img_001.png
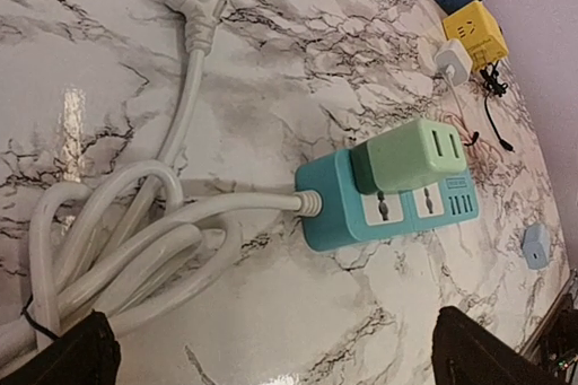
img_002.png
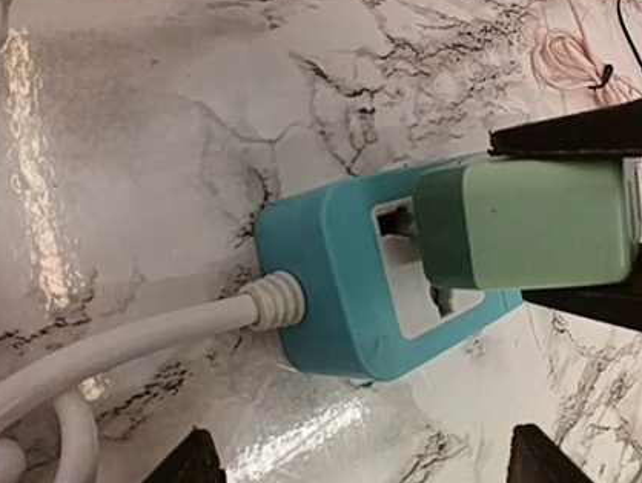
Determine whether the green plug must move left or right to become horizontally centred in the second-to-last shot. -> Left.
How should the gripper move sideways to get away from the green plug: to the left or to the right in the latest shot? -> Left.
